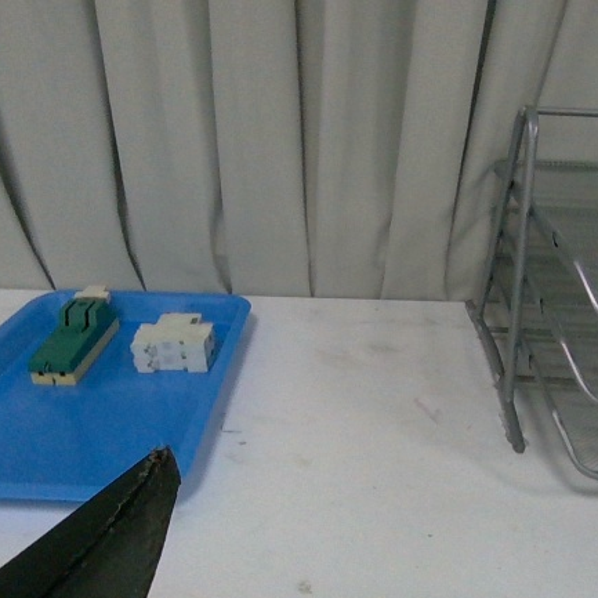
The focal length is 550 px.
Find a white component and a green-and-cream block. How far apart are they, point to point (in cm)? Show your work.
White component: pixel (174, 344), depth ~ 57.5 cm
Green-and-cream block: pixel (73, 343), depth ~ 58.5 cm
Gap across the image ~ 11.1 cm
Depth gap = 58.5 - 57.5 = 1.0 cm
Straight-line distance = sqrt(gap across the image**2 + depth gap**2) = sqrt(11.1**2 + 1.0**2) = 11.1 cm
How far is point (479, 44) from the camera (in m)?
0.56
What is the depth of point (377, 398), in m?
0.56
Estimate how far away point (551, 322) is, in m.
0.47
